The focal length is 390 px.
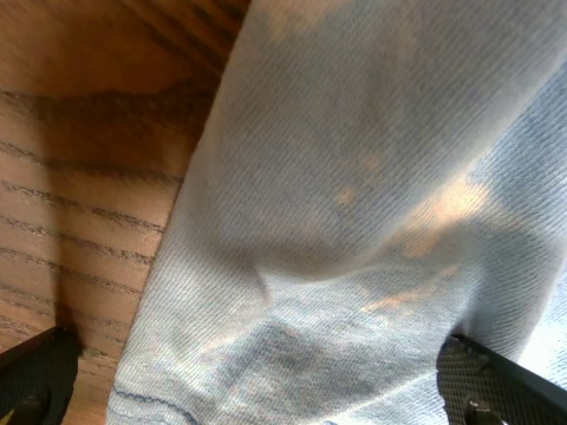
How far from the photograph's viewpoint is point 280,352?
0.095m

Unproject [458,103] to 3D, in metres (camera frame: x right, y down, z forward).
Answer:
(0.029, -0.018, 0.065)

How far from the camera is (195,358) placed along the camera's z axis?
9.4 cm

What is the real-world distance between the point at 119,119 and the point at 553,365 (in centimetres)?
11.6

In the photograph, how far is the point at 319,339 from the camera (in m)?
0.093

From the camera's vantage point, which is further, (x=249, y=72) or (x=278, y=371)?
(x=278, y=371)

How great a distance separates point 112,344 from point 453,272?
81 millimetres

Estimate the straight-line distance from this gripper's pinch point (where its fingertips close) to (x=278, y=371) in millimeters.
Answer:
9

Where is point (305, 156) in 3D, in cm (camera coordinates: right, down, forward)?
(0.4, -1.0, 6.9)

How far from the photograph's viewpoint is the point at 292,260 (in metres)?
0.080

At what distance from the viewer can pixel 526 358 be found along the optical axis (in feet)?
0.322

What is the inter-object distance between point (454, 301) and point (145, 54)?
0.263 ft

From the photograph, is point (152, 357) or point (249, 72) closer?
point (249, 72)

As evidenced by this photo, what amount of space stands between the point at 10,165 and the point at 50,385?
48mm

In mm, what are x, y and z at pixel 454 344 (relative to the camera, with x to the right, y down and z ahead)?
(40, 31, 92)

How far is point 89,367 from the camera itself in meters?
0.097

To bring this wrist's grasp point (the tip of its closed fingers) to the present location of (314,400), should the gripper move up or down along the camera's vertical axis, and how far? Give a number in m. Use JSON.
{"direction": "down", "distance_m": 0.018}

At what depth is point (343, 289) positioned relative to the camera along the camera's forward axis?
0.279 feet

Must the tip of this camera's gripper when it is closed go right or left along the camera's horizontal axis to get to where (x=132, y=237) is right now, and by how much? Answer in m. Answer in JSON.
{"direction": "left", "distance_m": 0.024}

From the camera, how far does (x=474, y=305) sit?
3.49 inches

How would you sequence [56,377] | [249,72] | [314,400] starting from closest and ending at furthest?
1. [249,72]
2. [56,377]
3. [314,400]

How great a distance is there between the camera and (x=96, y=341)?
92mm

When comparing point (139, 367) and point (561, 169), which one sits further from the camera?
point (139, 367)

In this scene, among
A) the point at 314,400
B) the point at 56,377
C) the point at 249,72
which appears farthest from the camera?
the point at 314,400

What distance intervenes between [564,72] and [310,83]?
0.040 meters

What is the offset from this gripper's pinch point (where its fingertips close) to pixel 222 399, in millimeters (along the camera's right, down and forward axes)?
(-10, 17, 8)
